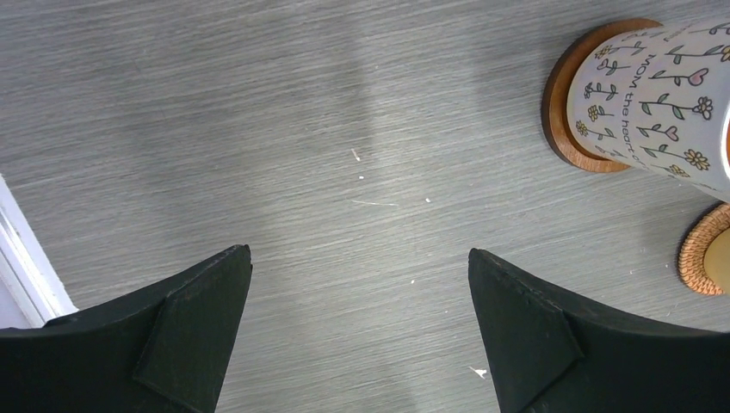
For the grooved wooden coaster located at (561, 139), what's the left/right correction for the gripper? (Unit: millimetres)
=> Right: 150 mm
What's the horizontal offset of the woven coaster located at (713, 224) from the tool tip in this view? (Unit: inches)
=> Right: 12.1 in
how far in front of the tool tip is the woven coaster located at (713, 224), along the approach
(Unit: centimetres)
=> 11.4 cm
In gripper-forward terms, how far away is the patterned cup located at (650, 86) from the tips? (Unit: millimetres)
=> 93 mm
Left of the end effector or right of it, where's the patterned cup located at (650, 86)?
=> Right
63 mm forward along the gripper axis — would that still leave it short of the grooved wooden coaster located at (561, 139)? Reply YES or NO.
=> YES
